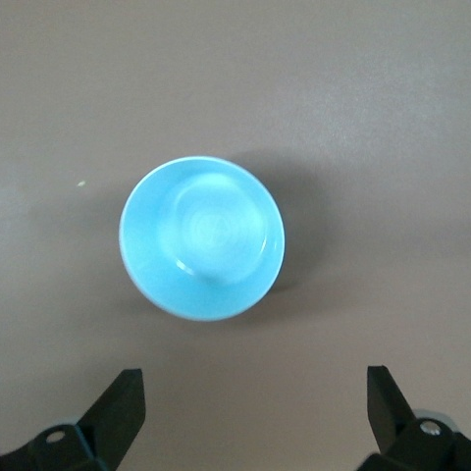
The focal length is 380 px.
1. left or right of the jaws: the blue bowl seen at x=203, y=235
Left.
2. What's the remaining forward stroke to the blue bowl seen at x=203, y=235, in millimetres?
160 millimetres.
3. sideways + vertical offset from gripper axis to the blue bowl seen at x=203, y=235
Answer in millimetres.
52 millimetres left, 43 millimetres up.
